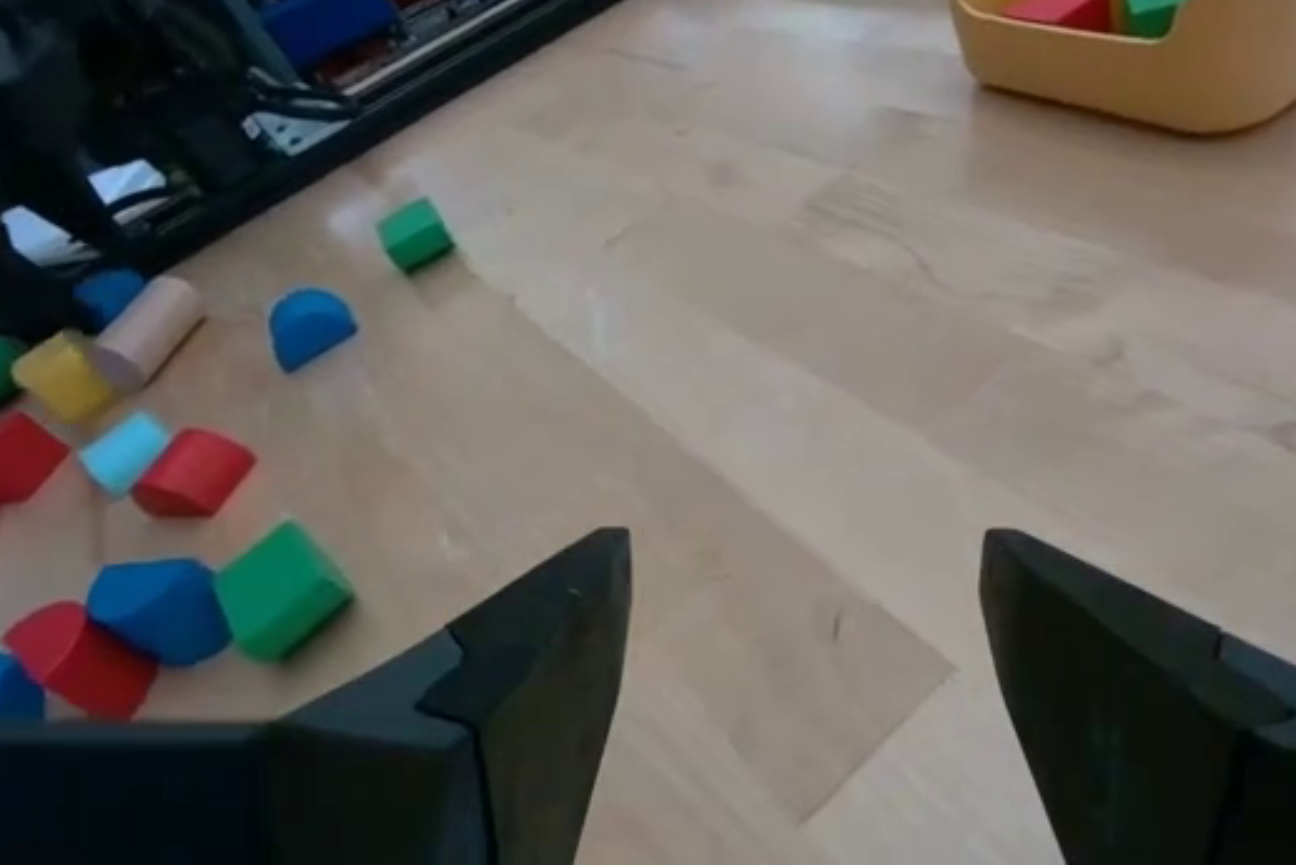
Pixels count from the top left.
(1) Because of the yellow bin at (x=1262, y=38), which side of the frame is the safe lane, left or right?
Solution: Left.
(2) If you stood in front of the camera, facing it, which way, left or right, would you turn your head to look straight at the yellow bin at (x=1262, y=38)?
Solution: Left.
